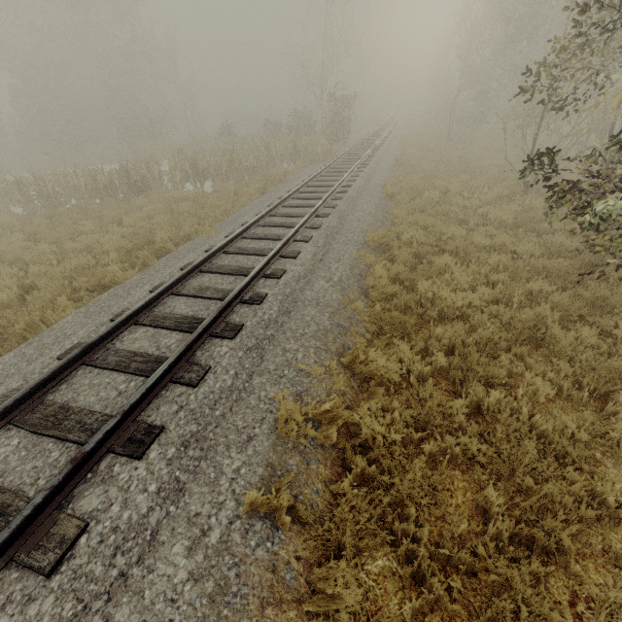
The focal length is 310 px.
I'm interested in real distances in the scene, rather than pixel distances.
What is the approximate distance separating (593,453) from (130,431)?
553 centimetres

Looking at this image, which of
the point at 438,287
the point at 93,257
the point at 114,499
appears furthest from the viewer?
the point at 93,257

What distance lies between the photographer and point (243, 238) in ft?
28.6

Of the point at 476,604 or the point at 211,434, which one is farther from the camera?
the point at 211,434

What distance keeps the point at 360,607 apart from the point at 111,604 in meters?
2.01

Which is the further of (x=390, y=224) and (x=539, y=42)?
(x=539, y=42)

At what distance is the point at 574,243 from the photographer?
7863 millimetres

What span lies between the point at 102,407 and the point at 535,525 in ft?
16.5

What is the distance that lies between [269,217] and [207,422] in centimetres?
790

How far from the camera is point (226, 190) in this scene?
14820mm

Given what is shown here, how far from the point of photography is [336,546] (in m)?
3.04

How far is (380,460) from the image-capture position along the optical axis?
3.88 m

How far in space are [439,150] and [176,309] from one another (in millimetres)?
23445

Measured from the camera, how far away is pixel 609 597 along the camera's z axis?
7.98ft

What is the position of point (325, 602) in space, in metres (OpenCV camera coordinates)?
(0.12, 2.51, 2.68)

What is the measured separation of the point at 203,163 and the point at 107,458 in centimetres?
1756

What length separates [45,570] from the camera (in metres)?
2.53

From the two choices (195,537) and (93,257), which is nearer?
(195,537)

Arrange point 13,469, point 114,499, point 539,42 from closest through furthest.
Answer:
point 114,499 < point 13,469 < point 539,42

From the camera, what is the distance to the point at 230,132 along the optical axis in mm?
29734

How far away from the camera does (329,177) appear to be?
15047 mm

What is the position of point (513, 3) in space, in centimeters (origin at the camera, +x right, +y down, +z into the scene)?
(1204, -1828, 1848)

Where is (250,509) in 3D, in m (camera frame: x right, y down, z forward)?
(-0.59, 1.94, 3.04)
